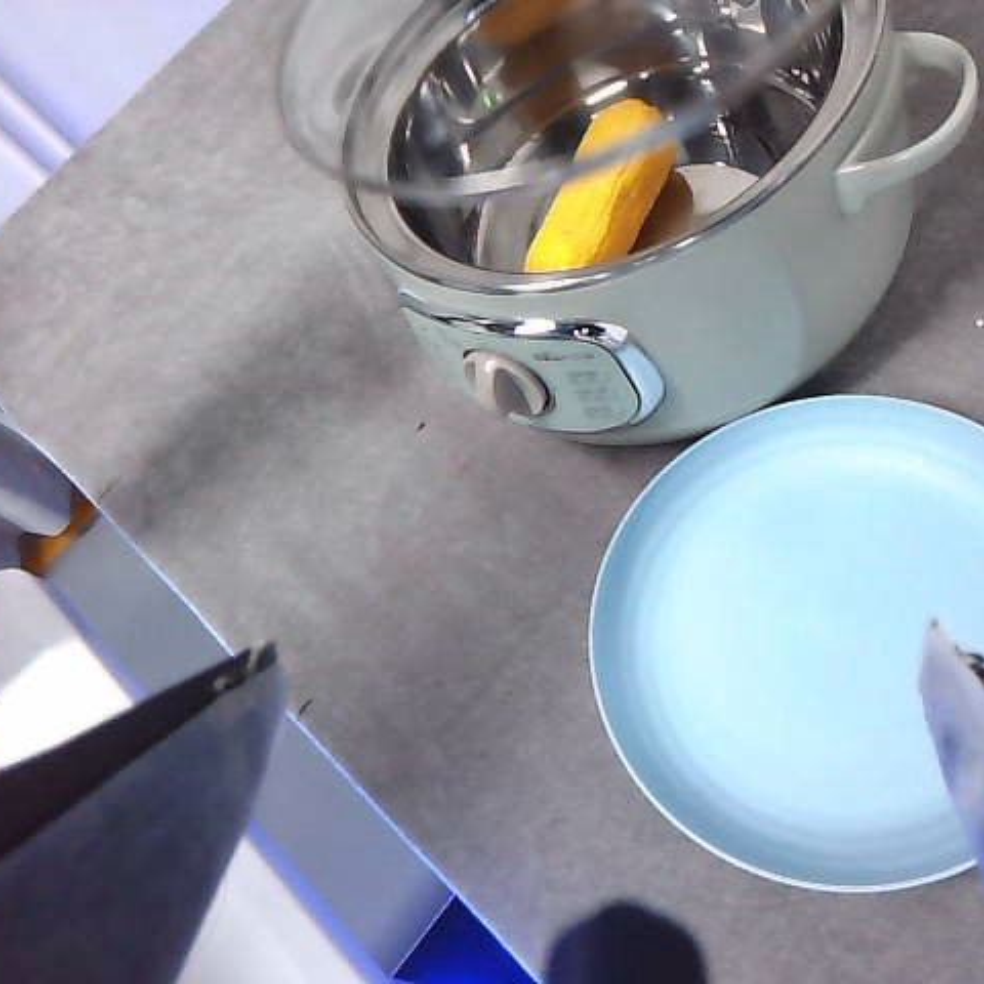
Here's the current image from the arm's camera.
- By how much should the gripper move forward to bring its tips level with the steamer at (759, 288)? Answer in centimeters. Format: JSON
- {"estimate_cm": 24.3}
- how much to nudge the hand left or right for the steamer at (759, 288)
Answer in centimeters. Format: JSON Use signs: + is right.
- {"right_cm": 5.8}
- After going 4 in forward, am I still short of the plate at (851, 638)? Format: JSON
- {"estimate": true}
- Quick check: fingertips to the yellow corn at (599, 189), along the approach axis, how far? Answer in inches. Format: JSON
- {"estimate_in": 13.0}
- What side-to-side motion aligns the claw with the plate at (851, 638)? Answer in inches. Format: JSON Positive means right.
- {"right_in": 3.9}
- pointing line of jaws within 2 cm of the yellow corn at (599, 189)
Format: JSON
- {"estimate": false}
